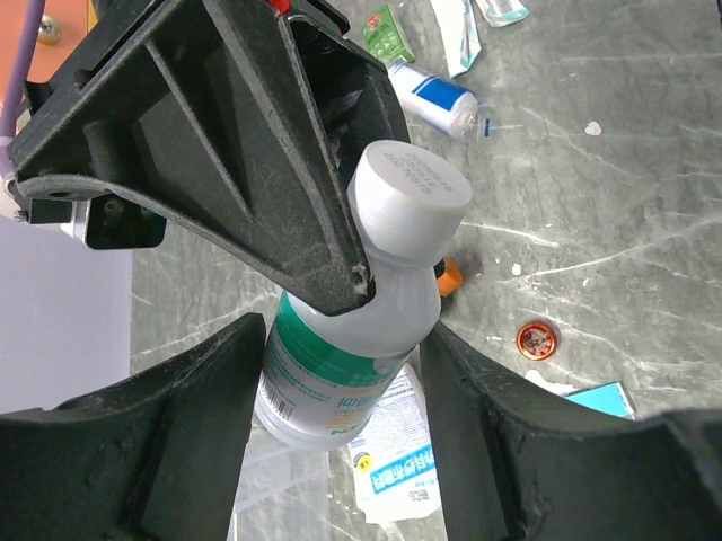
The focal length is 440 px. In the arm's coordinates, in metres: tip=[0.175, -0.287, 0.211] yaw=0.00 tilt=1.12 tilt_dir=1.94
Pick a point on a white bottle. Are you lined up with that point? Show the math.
White bottle: at (329, 366)
Spot straight below the gripper: (363, 329)
Error right in the picture ~ 0.010 m (measured parallel to the ground, though from here the point appears left of the landing spot)
Error up in the picture ~ -0.010 m
Picture right, in the arm's axes = (cos(yaw), sin(yaw)) = (cos(0.00), sin(0.00)) = (1.000, 0.000)
Picture up, in the arm's axes = (-sin(yaw), cos(yaw)) = (0.000, 1.000)
Move = error right * picture right + error up * picture up = 0.010 * (1.000, 0.000) + (-0.010) * (0.000, 1.000) = (0.010, -0.010) m
Goal = tip + move = (0.175, -0.287) + (0.010, -0.010) = (0.185, -0.297) m
Length of the move = sqrt(0.010**2 + (-0.010)**2) = 0.014 m
Lined up (within 0.02 m)? 0.014 < 0.02, so yes
